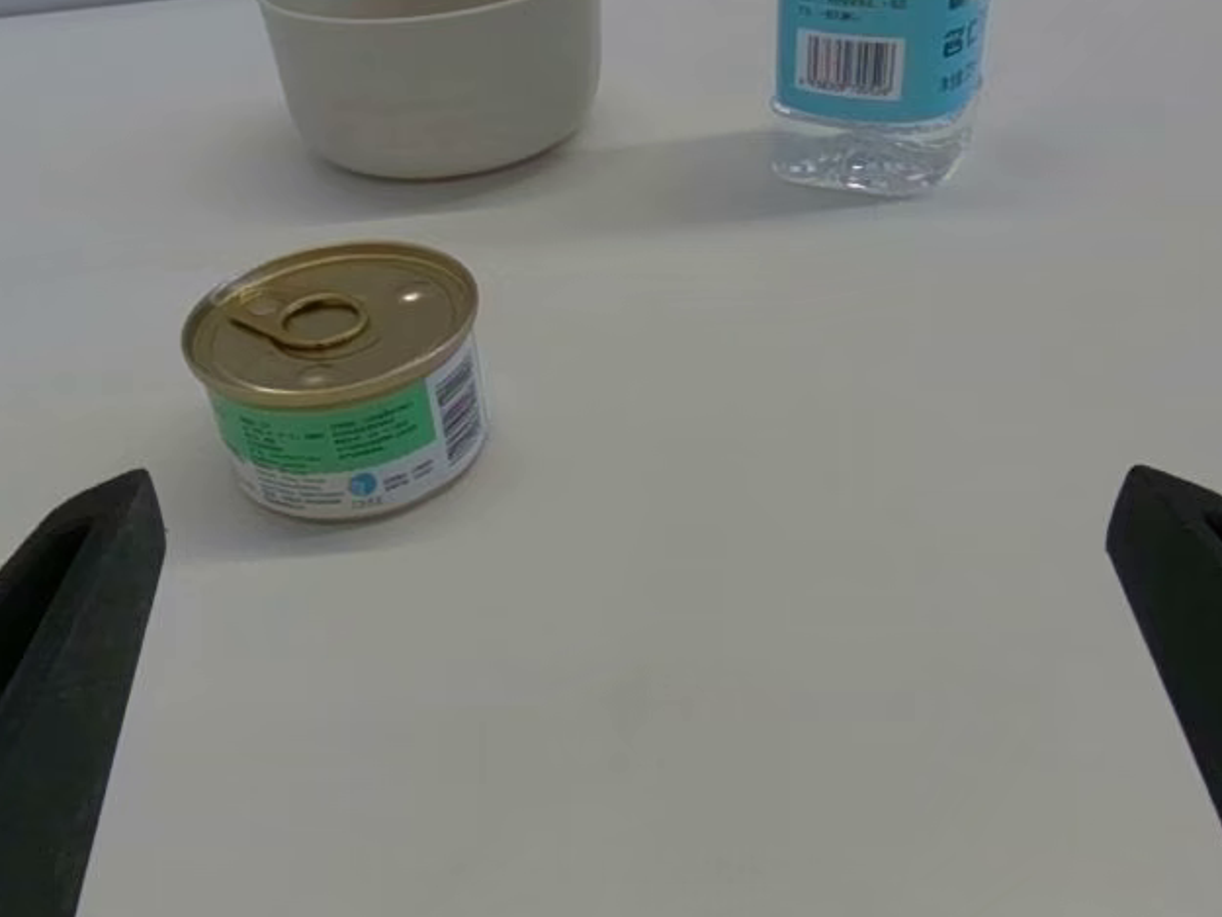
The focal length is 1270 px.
How wide does the can at 327,341 measure?

around 60 millimetres

Depth estimate for the can at 327,341, please.

around 285 millimetres

